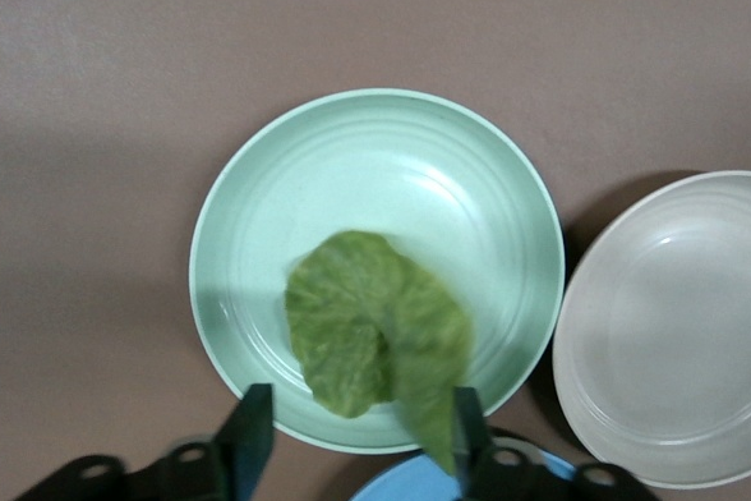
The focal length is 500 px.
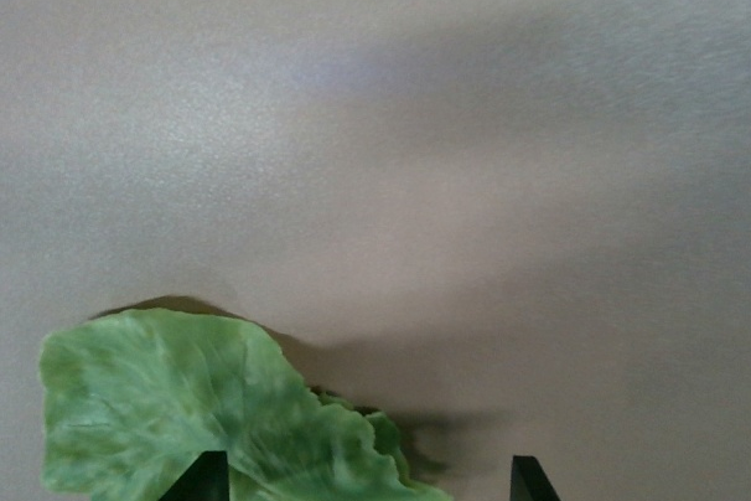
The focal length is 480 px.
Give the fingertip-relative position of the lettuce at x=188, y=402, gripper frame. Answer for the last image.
Estimate: 0.062 meters left, 0.027 meters up and 0.000 meters forward.
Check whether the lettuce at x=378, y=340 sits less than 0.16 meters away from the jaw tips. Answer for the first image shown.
yes
